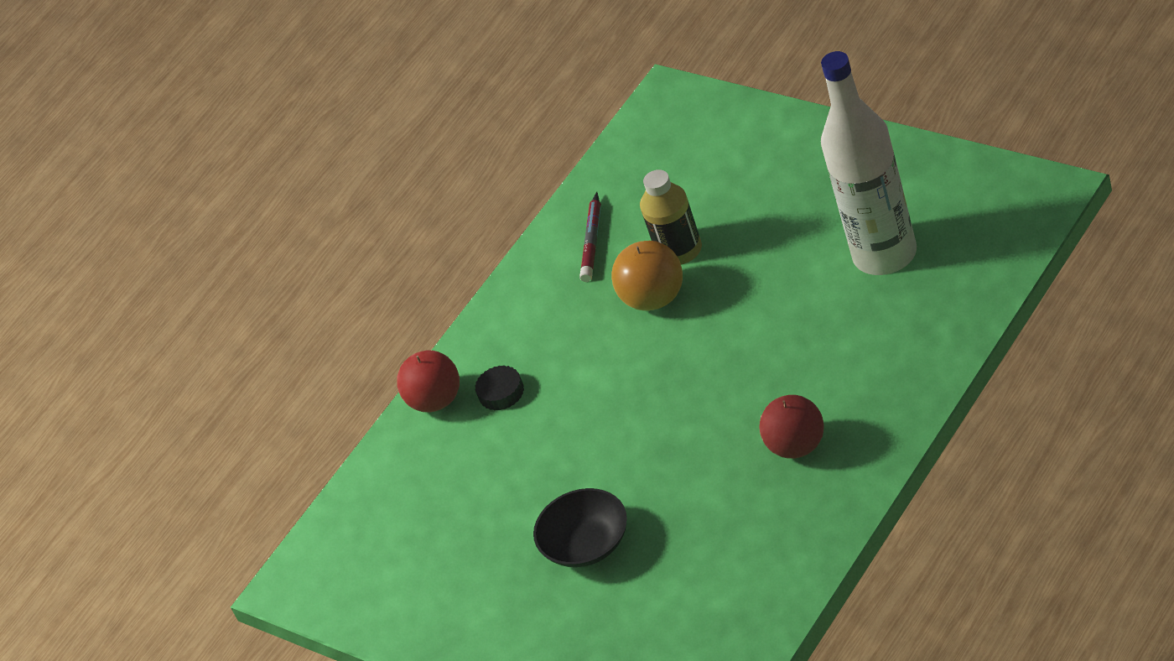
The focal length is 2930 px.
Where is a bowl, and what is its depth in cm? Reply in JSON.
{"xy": [580, 528], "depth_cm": 321.2}
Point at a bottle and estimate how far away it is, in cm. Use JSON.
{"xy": [669, 216], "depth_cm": 339.9}
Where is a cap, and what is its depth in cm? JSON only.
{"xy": [499, 387], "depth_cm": 337.0}
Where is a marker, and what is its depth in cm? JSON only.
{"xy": [590, 239], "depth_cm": 350.3}
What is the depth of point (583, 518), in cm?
321.8
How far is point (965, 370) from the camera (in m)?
3.23
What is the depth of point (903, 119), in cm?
469.8
